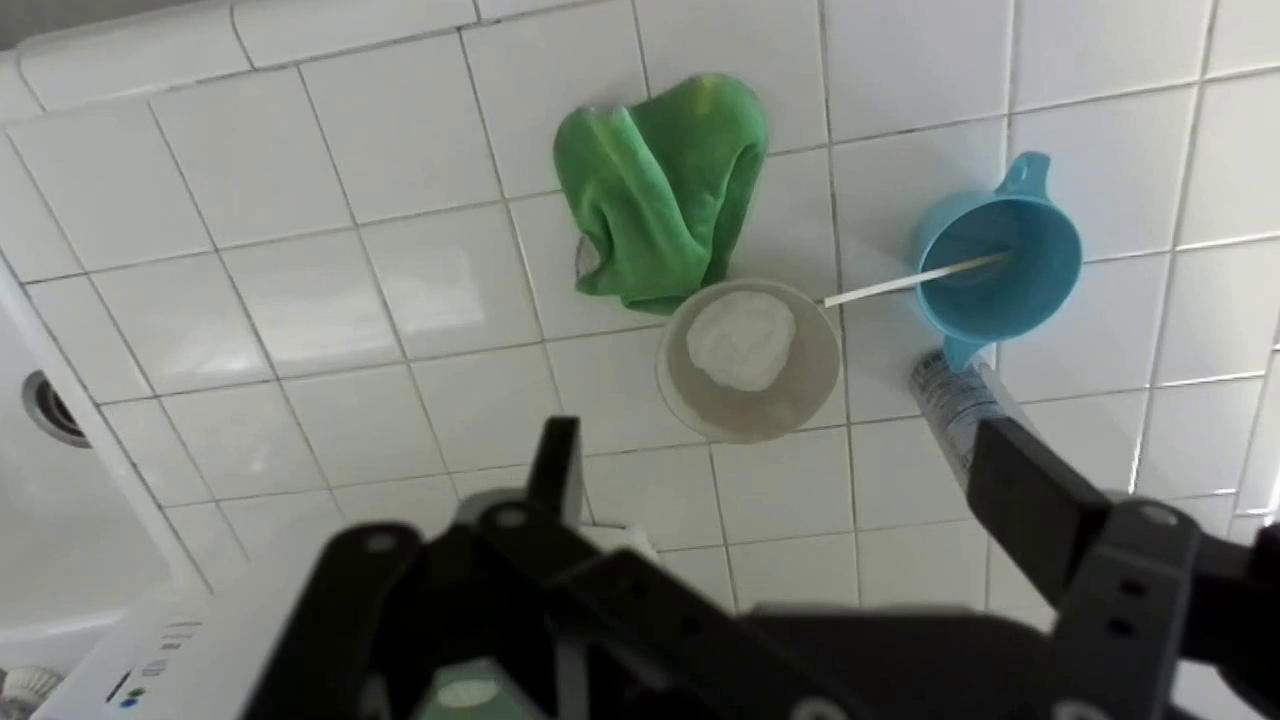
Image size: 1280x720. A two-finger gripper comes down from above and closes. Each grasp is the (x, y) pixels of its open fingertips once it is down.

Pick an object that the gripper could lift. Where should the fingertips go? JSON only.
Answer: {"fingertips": [[931, 189], [964, 220]]}

